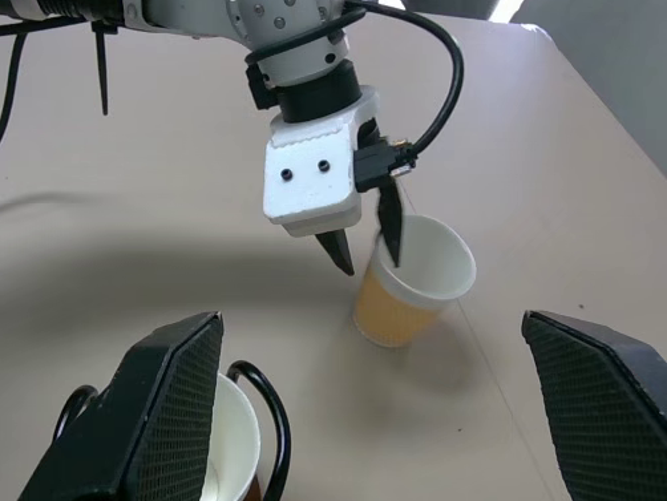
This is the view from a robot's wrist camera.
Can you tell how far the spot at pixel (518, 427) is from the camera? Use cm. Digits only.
39.6
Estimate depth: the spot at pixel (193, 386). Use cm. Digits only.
8.3
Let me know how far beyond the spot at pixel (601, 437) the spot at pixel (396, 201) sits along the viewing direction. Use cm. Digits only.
26.2
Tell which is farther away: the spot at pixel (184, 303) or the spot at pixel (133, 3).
spot at pixel (184, 303)
